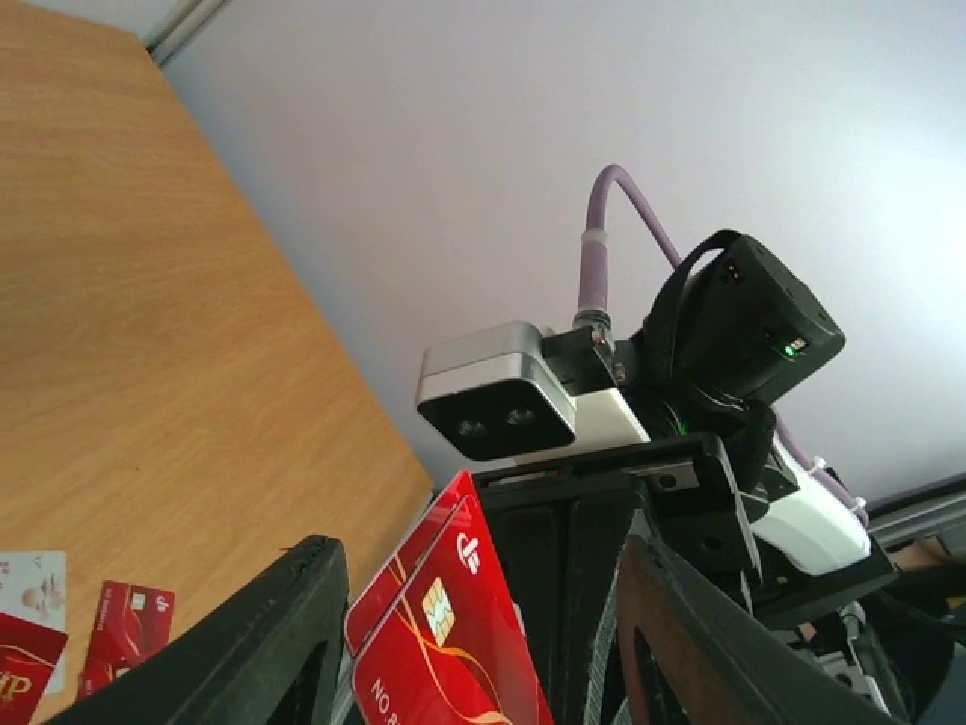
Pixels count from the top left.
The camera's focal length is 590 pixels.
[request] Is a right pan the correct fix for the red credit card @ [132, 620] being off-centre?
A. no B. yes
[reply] A
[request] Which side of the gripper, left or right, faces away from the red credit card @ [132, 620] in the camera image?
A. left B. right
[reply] B
